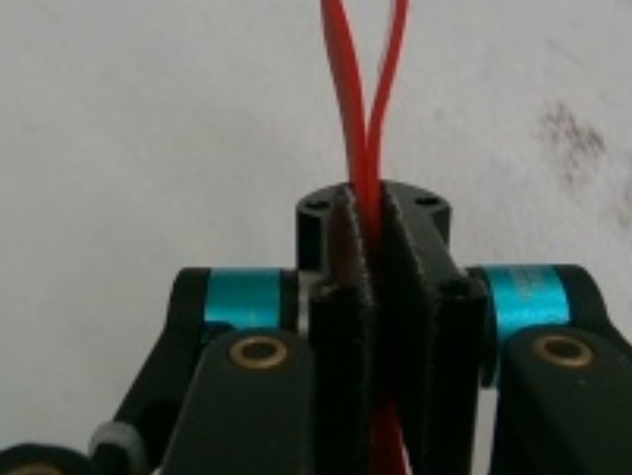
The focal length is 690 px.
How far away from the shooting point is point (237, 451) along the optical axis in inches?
2.28

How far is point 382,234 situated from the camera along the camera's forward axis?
0.356 feet

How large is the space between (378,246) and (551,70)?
0.391ft

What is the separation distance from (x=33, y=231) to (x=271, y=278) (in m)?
0.11

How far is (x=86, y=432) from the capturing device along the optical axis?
0.16m

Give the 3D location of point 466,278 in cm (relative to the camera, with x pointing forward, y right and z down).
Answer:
(8.2, 1.8, 0.5)

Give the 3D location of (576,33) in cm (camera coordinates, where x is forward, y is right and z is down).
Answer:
(20.4, 7.8, -6.1)

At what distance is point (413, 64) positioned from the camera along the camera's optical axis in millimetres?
201

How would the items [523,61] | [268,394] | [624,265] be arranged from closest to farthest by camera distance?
1. [268,394]
2. [624,265]
3. [523,61]

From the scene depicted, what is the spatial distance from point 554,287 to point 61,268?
131 millimetres

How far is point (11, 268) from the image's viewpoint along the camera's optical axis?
175mm

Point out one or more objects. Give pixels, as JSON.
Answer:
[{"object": "red strap", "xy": [363, 29]}]

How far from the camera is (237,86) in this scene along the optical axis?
0.655 ft

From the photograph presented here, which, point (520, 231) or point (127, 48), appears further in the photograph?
point (127, 48)

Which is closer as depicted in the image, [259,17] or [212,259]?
[212,259]

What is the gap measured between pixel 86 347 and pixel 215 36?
102 millimetres

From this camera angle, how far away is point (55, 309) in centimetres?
17.0

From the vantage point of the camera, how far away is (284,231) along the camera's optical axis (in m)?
0.18
